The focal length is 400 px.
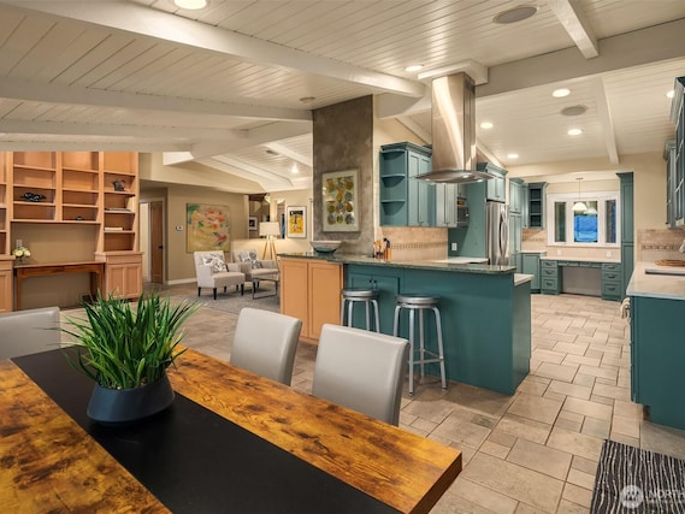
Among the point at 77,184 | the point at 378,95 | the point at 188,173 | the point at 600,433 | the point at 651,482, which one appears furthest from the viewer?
the point at 188,173

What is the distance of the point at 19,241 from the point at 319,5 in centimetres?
629

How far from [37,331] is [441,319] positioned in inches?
110

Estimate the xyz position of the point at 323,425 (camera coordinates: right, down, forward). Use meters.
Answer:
(-0.06, 0.49, 1.16)

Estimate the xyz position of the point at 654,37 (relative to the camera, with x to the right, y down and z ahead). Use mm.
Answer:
(2435, -1709, 3094)

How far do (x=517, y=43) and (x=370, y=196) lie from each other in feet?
6.67

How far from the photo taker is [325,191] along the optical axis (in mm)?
5022

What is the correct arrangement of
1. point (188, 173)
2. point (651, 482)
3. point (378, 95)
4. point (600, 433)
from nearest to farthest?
point (651, 482), point (600, 433), point (378, 95), point (188, 173)

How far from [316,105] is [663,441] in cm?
445

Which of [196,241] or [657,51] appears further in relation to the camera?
[196,241]

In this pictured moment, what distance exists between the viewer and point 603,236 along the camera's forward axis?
7.81 m

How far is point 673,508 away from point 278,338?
6.48 ft

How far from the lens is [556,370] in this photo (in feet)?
12.0

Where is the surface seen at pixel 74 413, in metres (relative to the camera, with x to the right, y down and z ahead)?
(-0.83, 0.48, 1.24)

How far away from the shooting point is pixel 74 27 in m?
2.66

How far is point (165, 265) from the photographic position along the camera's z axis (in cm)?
989

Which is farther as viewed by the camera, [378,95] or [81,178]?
[81,178]

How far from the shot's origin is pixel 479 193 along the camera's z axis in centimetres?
656

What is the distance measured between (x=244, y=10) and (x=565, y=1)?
2.03 m

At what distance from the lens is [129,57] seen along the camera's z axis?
3.13 metres

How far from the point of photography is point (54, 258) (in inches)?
267

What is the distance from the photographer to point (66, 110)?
4172 mm

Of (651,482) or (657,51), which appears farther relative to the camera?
(657,51)
